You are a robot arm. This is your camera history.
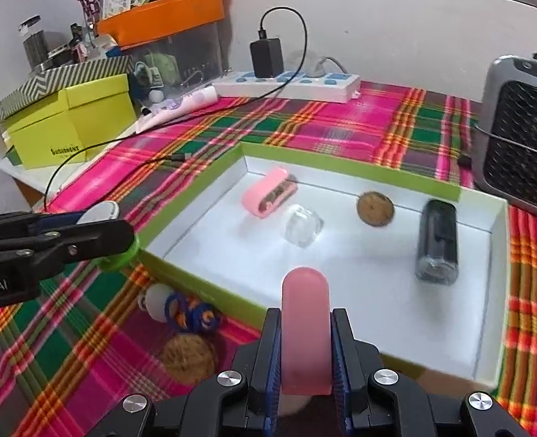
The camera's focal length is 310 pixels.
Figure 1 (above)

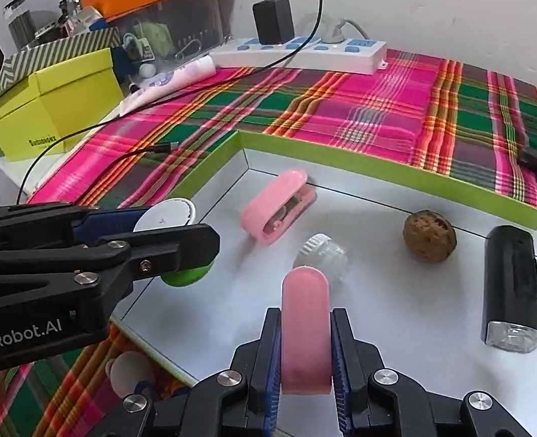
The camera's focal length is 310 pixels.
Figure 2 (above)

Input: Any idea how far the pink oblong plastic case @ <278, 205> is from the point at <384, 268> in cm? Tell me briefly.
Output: I get 6.7 cm.
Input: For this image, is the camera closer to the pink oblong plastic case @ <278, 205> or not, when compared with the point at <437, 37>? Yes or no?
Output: Yes.
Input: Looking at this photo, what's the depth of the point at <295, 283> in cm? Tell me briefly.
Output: I'd estimate 11.2 cm.
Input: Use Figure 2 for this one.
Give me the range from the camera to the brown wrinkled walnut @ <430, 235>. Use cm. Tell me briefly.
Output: Looks like 13.6 cm.
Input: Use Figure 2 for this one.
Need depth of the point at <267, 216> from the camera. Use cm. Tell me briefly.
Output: Depth: 16.9 cm.
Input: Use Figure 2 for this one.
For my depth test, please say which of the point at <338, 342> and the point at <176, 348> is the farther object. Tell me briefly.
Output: The point at <176, 348> is further.
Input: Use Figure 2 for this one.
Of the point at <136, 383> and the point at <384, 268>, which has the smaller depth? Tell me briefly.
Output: The point at <136, 383>, it seems.
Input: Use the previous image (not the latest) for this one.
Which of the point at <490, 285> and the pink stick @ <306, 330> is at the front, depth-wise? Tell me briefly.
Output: It looks like the pink stick @ <306, 330> is nearer.
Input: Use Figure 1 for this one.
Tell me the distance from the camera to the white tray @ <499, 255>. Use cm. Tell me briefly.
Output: 16.2 cm from the camera.
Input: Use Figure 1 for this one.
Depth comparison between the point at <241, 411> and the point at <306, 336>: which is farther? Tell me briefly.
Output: Looks like the point at <306, 336>.
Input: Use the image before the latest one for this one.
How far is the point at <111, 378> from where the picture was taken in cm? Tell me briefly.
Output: About 17.1 cm.
